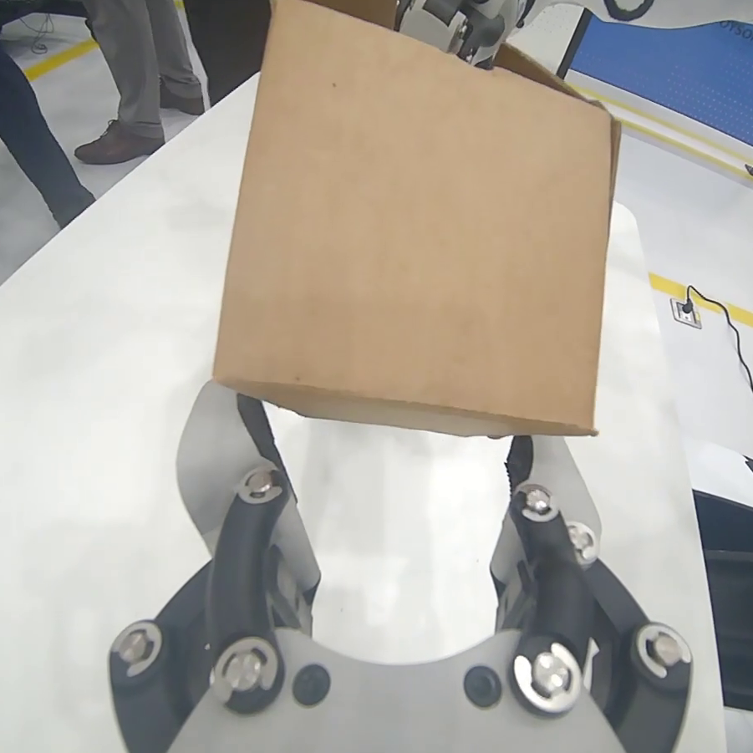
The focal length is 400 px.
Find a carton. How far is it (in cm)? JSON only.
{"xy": [416, 230], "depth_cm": 8.5}
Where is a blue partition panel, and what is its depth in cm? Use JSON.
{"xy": [686, 71], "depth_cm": 223.3}
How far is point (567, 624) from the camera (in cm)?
6.8
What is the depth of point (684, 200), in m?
2.050
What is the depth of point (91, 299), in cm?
30.2
